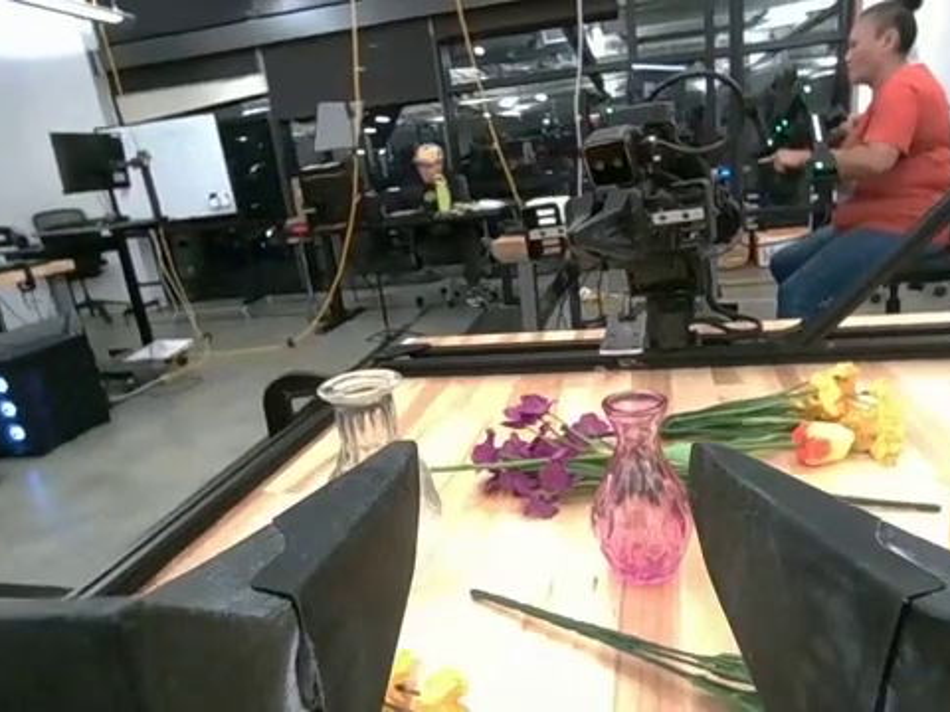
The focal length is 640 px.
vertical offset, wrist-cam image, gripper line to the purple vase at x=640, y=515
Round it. Down: 16cm
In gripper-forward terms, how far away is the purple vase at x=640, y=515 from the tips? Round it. 22cm
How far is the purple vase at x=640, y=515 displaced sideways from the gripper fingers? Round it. Right: 7cm
